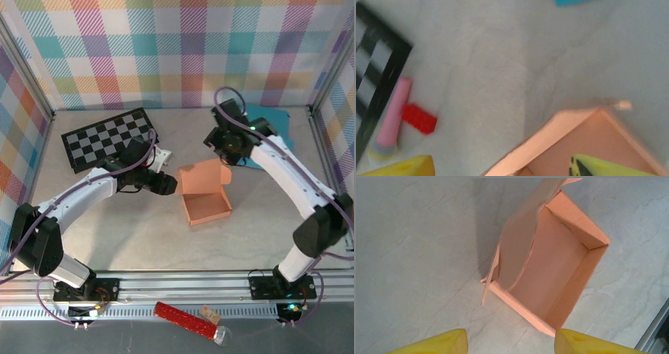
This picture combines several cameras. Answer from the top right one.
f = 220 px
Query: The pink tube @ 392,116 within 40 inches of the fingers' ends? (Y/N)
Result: Y.
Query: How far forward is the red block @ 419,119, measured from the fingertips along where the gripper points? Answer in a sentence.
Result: The red block @ 419,119 lies ahead of the gripper tips, along the gripper axis, by 10.1 inches.
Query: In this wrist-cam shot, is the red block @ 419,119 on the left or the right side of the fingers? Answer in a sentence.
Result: Horizontally, the red block @ 419,119 is offset from the gripper to the left.
